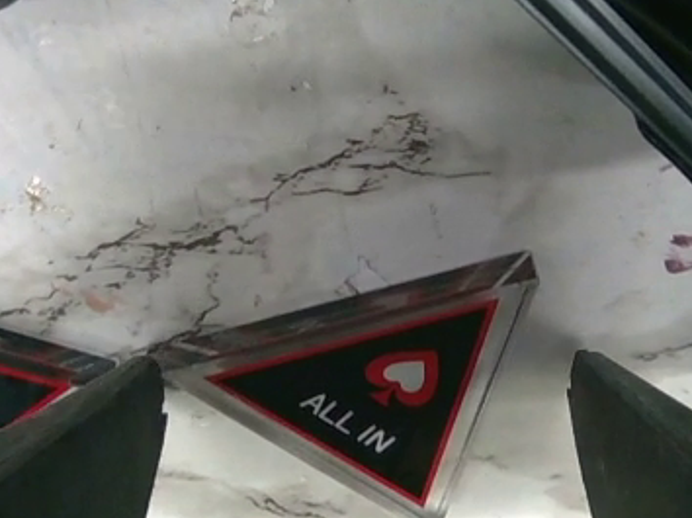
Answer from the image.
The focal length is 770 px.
(1) How far into the scene is the red-black triangle seen at column 376, row 397, counting from the camera?
A: 0.079 metres B: 0.149 metres C: 0.533 metres D: 0.282 metres
Solution: B
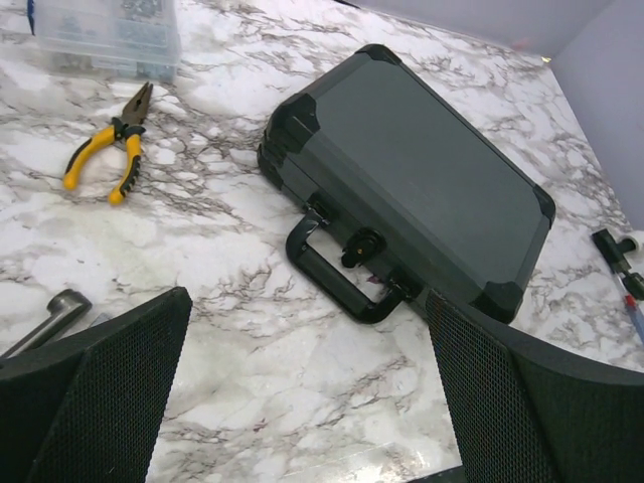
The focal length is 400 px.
(2) How far into the scene is the black handle seen at column 347, row 296, counting from the camera?
A: 0.416 metres B: 0.611 metres C: 0.283 metres
Solution: A
